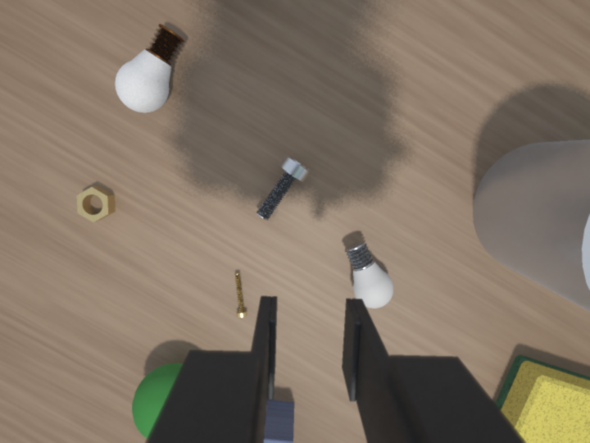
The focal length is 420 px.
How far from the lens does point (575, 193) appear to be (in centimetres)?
14.5

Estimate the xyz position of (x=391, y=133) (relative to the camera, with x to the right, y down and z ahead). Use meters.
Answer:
(0.050, -0.046, 0.218)

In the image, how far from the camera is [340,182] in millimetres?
222

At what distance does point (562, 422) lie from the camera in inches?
8.42

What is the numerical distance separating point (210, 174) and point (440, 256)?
5.19 inches

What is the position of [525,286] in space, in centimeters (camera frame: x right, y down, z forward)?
(12.6, 3.6, 22.9)

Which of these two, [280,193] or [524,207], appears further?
[280,193]

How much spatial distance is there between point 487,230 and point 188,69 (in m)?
0.172

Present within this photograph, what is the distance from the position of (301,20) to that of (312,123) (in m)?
0.051

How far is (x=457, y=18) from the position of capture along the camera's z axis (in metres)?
0.208

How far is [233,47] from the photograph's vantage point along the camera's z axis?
212 mm

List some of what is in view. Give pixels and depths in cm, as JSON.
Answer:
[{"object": "bolt", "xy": [283, 185], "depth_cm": 21.2}, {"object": "nut", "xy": [87, 207], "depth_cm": 22.2}, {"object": "bulb", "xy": [369, 276], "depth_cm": 21.1}, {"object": "sponge", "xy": [546, 402], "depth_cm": 21.2}]

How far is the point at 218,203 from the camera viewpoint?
22.5 cm

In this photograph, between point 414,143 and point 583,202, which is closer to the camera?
point 583,202

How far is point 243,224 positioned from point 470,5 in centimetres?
15.9

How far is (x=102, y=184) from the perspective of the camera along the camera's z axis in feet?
0.735

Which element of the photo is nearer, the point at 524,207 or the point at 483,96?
the point at 524,207

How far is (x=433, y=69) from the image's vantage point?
0.212m
